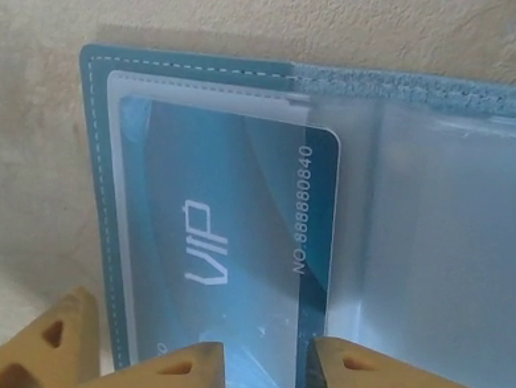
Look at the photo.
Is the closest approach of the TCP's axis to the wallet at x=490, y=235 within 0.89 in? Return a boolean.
False

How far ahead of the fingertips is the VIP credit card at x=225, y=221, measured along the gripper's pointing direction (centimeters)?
2.9 cm

